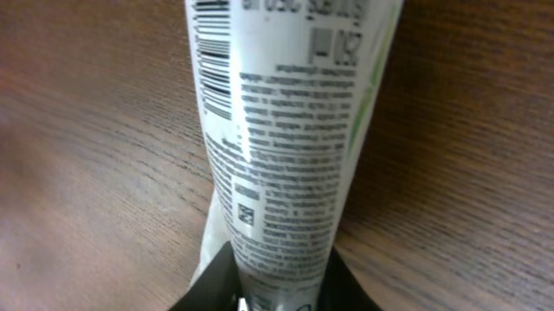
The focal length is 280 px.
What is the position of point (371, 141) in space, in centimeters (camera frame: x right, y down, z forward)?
(3.1, -0.4, 9.0)

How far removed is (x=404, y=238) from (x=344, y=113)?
55mm

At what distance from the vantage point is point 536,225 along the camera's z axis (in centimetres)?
7.5

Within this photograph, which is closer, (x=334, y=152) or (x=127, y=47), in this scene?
(x=334, y=152)

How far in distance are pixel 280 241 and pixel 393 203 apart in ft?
0.14

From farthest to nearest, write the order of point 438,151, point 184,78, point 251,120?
1. point 184,78
2. point 438,151
3. point 251,120

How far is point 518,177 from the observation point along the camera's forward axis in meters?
0.07

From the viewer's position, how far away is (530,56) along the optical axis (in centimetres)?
6.8

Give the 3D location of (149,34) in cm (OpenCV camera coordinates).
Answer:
(-5.6, -5.4, 12.5)

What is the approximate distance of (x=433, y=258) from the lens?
3.49 inches

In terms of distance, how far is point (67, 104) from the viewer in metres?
0.17

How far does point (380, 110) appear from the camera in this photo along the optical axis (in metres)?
0.09

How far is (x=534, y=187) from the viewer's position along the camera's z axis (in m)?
0.07

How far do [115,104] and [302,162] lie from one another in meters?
0.13

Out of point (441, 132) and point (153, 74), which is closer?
point (441, 132)

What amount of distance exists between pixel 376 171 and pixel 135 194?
0.13 metres

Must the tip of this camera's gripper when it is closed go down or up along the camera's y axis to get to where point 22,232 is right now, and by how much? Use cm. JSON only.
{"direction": "down", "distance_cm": 3.4}

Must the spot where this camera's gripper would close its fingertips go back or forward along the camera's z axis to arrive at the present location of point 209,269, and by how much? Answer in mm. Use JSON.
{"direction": "back", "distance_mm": 22}

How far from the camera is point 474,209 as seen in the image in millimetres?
80

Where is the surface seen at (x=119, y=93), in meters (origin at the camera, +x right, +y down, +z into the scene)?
(-0.079, -0.031, 0.143)

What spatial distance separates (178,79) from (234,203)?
0.07m

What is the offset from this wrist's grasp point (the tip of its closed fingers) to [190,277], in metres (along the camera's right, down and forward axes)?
(-0.044, 0.030, 0.053)

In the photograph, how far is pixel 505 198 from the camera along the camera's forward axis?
0.08 m

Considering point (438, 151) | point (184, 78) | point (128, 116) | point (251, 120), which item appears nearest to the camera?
point (251, 120)

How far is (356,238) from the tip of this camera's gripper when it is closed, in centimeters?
3.0

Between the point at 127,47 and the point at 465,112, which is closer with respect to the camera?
the point at 465,112

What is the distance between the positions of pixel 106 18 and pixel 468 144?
0.528 ft
